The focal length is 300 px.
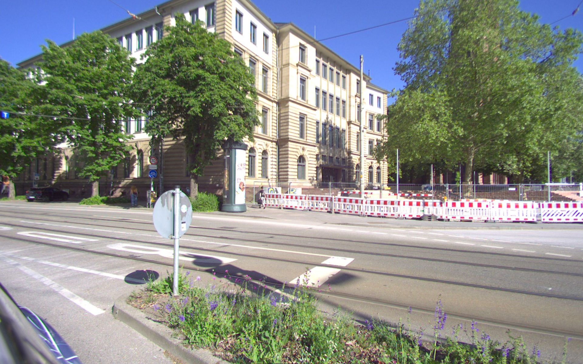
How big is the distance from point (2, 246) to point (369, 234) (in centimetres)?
1051

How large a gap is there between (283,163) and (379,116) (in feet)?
37.5

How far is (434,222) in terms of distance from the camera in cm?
1497

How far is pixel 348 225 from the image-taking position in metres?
13.6

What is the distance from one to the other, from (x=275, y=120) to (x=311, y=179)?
26.8 feet

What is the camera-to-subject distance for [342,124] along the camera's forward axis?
4496 cm

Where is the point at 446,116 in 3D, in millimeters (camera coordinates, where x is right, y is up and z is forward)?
(14348, 5620, 27178)

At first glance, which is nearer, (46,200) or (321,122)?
(46,200)

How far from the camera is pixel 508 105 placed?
2367cm

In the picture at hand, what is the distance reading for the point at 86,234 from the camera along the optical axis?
9.90 metres

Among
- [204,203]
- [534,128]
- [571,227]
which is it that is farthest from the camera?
[534,128]

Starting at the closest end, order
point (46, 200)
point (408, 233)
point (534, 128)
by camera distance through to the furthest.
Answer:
point (408, 233) → point (534, 128) → point (46, 200)

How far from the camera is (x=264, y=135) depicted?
33.3m

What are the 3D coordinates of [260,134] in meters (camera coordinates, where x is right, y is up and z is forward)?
(-2.83, 4.80, 32.28)

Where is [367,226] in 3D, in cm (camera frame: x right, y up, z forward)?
(348, -189, 1309)

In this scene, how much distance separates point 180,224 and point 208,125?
8974 millimetres

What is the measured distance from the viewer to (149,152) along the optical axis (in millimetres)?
31966

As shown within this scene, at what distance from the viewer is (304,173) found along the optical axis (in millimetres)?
36839

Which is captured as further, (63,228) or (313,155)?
(313,155)

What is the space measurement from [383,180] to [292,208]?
124 feet

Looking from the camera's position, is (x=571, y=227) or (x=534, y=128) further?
(x=534, y=128)

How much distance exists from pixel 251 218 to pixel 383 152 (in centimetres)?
1945

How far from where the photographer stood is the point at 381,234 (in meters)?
10.4
